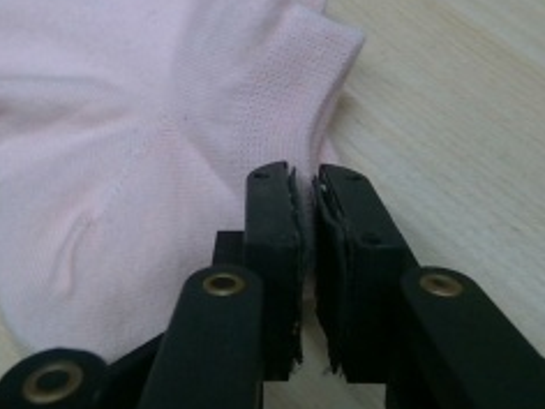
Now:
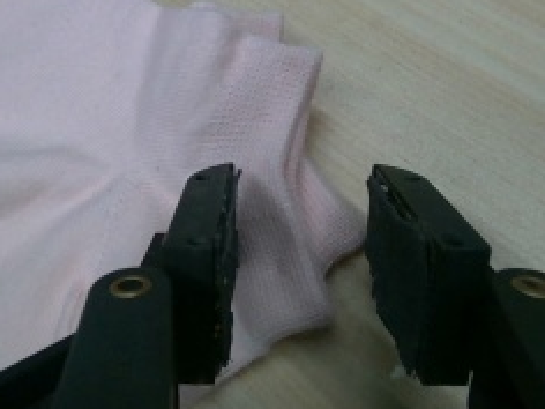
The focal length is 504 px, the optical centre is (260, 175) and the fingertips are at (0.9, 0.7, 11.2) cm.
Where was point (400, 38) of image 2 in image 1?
[452, 19]
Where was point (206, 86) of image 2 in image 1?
[247, 46]
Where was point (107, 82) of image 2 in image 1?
[144, 19]
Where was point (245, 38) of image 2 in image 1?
[294, 6]
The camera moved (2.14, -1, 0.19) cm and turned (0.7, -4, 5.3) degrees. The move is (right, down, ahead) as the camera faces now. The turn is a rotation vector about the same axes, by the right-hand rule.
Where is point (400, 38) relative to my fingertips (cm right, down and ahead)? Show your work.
Match in image 1: (452, 19)
Lens distortion: small
Without the rotation = (452, 19) rotated by (-0.7, 4, -5.3) degrees = (477, 2)
Shift in x = 477 - 400 = 77 px
Pixels from centre = 477 - 260 = 217 px
Depth = (focal length · move right - pixels from centre · move ahead) / shift = (504 · 2.14 - 217 · 0.19) / 77 = (1078.56 - 41.23) / 77 = 1037.33 / 77 = 13.5 cm
Right of the camera = (x - centre x) · depth / focal length = (400 - 260) · 13.5 / 504 = 3.8 cm
Down from the camera = (y - centre y) · depth / focal length = (38 - 175) · 13.5 / 504 = -3.7 cm
Offset = (right, down, depth) - fingertips = (3.8, -3.7, 13.5) - (0.9, 0.7, 11.2) = (2.9, -4.4, 2.3) cm
Between the fingers? no
